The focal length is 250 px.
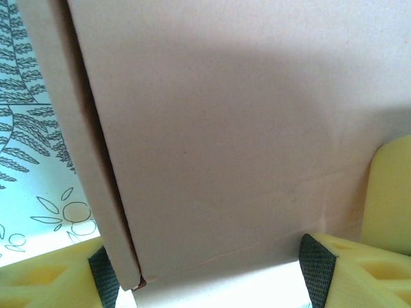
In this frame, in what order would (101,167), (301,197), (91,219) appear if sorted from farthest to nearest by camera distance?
(91,219) > (301,197) > (101,167)

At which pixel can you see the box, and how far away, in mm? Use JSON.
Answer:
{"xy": [224, 128], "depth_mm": 67}

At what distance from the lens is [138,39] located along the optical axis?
52 millimetres

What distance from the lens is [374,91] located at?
0.261ft

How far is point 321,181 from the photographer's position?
86 mm

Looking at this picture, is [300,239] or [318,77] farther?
[300,239]

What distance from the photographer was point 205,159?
68 millimetres

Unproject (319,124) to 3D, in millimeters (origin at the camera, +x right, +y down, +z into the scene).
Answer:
(34, -9, 77)

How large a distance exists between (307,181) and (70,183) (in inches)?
3.53

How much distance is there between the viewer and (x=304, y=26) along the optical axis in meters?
0.06

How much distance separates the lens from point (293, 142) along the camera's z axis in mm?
76

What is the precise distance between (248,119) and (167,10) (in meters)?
0.03

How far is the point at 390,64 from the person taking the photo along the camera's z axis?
78 millimetres

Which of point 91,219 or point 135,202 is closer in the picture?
point 135,202

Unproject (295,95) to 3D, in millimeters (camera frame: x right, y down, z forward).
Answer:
(25, -17, 71)

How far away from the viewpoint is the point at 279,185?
0.264 feet

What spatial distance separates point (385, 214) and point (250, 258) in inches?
1.85
